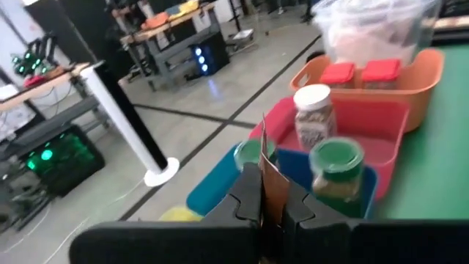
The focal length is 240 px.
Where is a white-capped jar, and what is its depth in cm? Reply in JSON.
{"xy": [314, 116], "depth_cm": 30.7}
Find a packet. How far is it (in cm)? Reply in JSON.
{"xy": [273, 192], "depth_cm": 7.8}
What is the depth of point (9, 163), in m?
2.015
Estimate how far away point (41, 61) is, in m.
2.366
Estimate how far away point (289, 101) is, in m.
0.409
